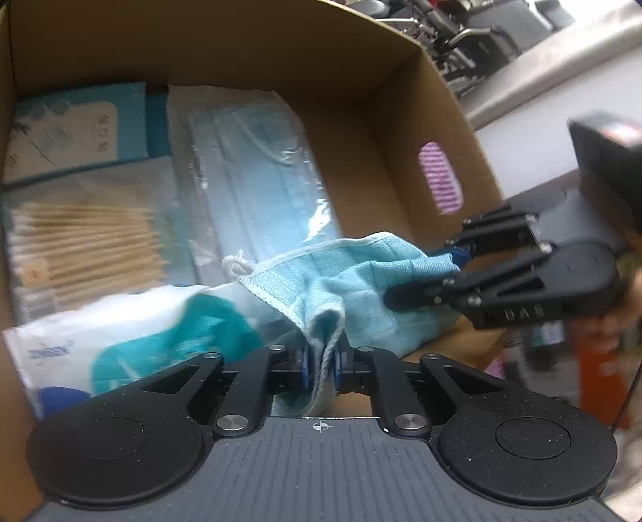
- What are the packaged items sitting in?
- They are sitting in an open brown cardboard box.
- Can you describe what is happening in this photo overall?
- A black gripper at the bottom of the view is holding a light blue cloth over an open cardboard box, and another black gripper reaches toward the cloth from the right. Inside the box are a packaged face mask, a clear packet of cotton swabs or thin sticks, and other packaged items.
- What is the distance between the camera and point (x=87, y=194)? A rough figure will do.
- About 13 centimeters
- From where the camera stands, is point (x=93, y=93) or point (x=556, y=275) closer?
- Point (x=556, y=275)
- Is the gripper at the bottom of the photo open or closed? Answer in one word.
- Closed
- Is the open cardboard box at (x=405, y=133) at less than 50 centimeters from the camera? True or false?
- True
